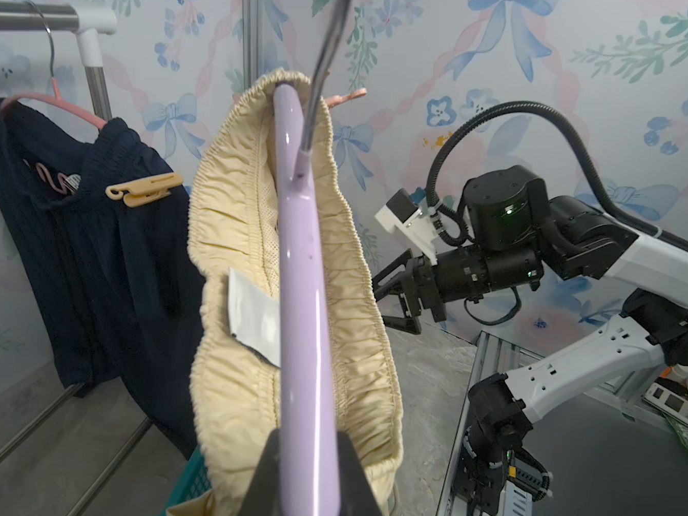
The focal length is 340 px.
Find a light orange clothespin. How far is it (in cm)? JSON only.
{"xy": [148, 189], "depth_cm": 32.4}
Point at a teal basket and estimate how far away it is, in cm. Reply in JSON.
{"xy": [186, 490], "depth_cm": 43.5}
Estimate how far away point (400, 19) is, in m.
0.685
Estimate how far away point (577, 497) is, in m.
0.565
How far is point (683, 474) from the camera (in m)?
0.614
